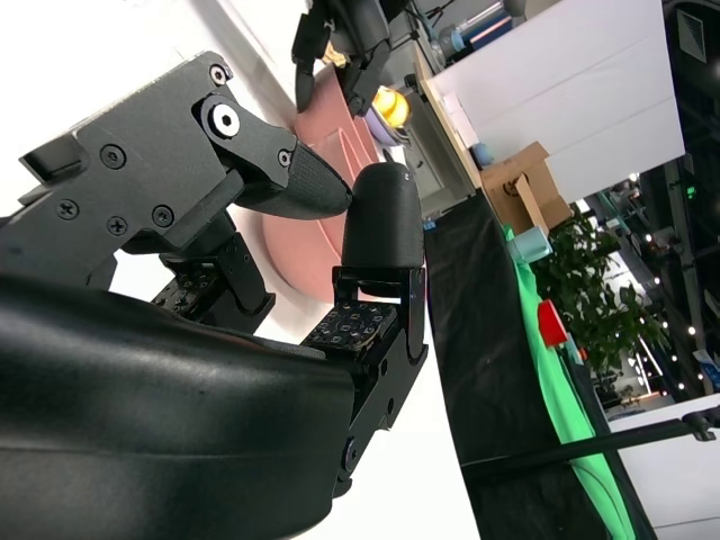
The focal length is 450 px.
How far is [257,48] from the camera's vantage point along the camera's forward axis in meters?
0.45

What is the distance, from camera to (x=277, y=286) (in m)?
0.29

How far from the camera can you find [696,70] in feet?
10.95

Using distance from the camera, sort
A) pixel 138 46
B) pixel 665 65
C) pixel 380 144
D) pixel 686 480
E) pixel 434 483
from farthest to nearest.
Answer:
pixel 665 65
pixel 686 480
pixel 380 144
pixel 434 483
pixel 138 46

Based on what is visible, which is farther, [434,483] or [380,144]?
[380,144]

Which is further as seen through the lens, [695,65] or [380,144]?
[695,65]

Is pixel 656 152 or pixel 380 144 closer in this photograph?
pixel 380 144

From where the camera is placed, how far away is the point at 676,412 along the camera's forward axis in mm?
1584

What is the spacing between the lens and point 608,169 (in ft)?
7.11

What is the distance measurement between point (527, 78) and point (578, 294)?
1915 millimetres

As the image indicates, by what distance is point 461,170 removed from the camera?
1.91 meters

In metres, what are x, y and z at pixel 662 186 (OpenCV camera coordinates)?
(2.797, -0.808, 4.105)

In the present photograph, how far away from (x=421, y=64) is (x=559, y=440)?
149.2cm

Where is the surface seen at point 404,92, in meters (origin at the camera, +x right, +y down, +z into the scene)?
(0.163, -0.706, 1.739)

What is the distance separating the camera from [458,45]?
80.27 inches

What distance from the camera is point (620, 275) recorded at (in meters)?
3.68

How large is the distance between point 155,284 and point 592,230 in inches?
150.54

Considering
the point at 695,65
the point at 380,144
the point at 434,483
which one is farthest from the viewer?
the point at 695,65

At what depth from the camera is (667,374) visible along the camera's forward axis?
425.9 centimetres

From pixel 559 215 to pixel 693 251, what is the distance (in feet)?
10.10

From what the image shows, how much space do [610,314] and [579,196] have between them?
1.41 metres

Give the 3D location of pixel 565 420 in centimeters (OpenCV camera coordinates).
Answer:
(35.6, 26.0, 77.4)

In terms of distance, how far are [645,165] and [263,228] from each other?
2423 mm
